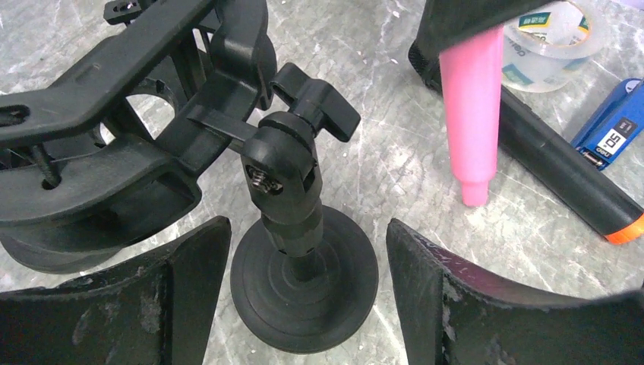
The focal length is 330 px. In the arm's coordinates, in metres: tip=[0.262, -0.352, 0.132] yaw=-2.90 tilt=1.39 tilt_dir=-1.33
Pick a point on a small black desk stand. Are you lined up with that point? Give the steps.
Small black desk stand: pixel (292, 190)
Spot straight below the gripper: (307, 223)
Offset right in the picture: about -0.004 m
Offset up in the picture: about -0.015 m (as if seen from straight overhead; perspective puts the point's pixel above the landing spot)
Picture right, in the arm's axes = (cos(yaw), sin(yaw)) = (cos(-2.90), sin(-2.90)) = (-0.971, -0.239)
Picture up, in the arm's axes = (-sin(yaw), cos(yaw)) = (0.239, -0.971)
Move = offset right * picture right + offset up * picture up = -0.004 * (-0.971, -0.239) + (-0.015) * (0.239, -0.971) = (0.000, 0.016) m
Target = tip + move = (0.262, -0.352) + (0.000, 0.016) = (0.262, -0.336) m
Length of the move = sqrt(0.000^2 + 0.016^2) = 0.016 m
Lined up (within 0.02 m)? 0.016 < 0.02, so yes
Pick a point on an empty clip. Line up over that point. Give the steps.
Empty clip: pixel (243, 53)
Spot straight below the gripper: (307, 223)
Offset right in the picture: about -0.019 m
Offset up in the picture: about 0.021 m
Picture right, in the arm's axes = (cos(yaw), sin(yaw)) = (cos(-2.90), sin(-2.90)) = (-0.971, -0.239)
Picture up, in the arm's axes = (-sin(yaw), cos(yaw)) = (0.239, -0.971)
Move = offset right * picture right + offset up * picture up = -0.019 * (-0.971, -0.239) + 0.021 * (0.239, -0.971) = (0.023, -0.016) m
Target = tip + move = (0.262, -0.352) + (0.023, -0.016) = (0.285, -0.368) m
Length of the move = sqrt(0.023^2 + (-0.016)^2) = 0.028 m
Lined up already (within 0.02 m)? 0.028 >= 0.02, so no
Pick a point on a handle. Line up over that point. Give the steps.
Handle: pixel (475, 106)
Spot straight below the gripper: (307, 223)
Offset right in the picture: about 0.101 m
Offset up in the picture: about 0.085 m
Picture right, in the arm's axes = (cos(yaw), sin(yaw)) = (cos(-2.90), sin(-2.90)) = (-0.971, -0.239)
Picture up, in the arm's axes = (-sin(yaw), cos(yaw)) = (0.239, -0.971)
Move = offset right * picture right + offset up * picture up = 0.101 * (-0.971, -0.239) + 0.085 * (0.239, -0.971) = (-0.078, -0.107) m
Target = tip + move = (0.262, -0.352) + (-0.078, -0.107) = (0.184, -0.459) m
Length of the move = sqrt((-0.078)^2 + (-0.107)^2) = 0.132 m
Lined up already (within 0.02 m)? 0.132 >= 0.02, so no
